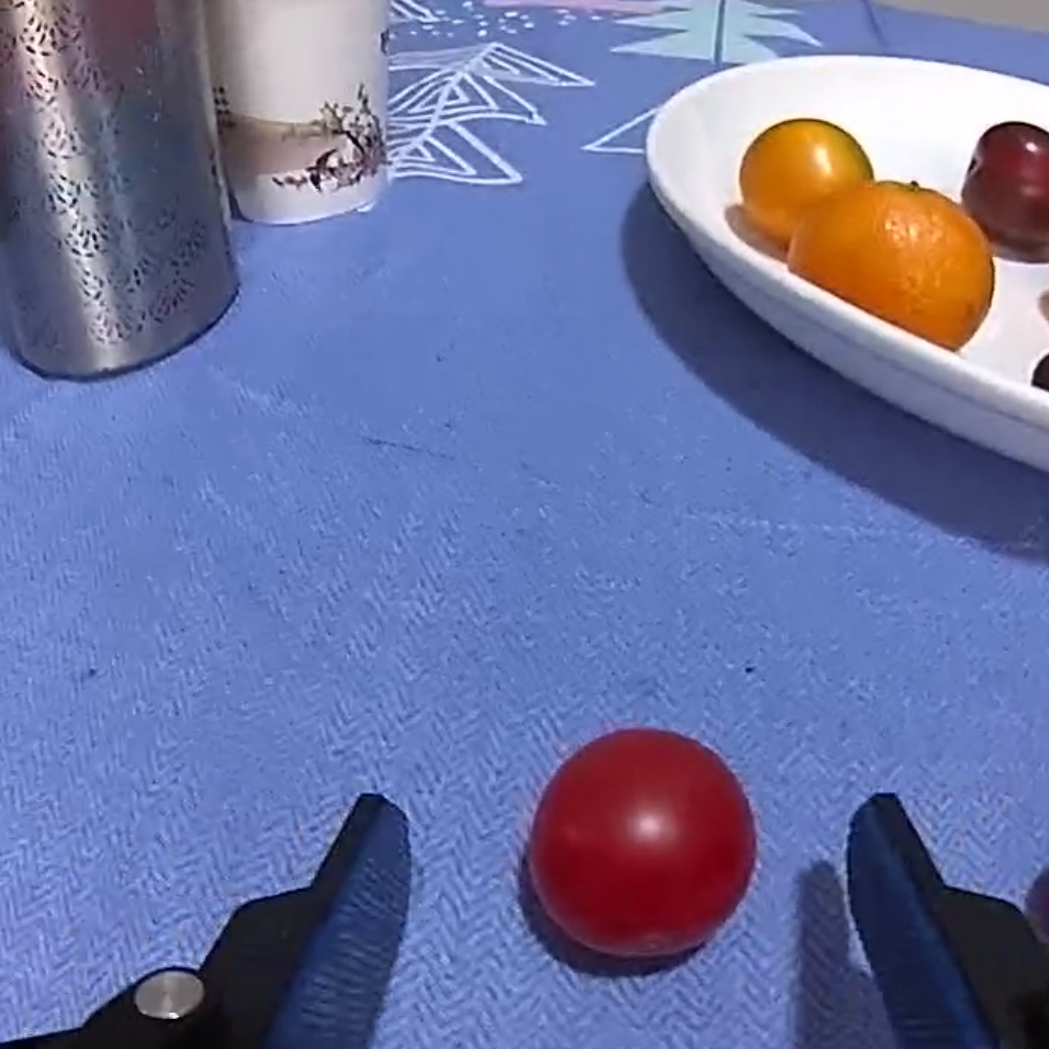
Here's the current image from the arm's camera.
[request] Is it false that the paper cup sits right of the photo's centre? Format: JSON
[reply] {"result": "yes"}
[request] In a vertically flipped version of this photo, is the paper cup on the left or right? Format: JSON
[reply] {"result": "left"}
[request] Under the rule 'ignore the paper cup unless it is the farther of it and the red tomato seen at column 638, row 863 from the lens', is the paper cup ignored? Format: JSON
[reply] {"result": "no"}
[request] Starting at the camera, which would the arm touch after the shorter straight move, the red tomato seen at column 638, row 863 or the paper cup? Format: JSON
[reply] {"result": "the red tomato"}
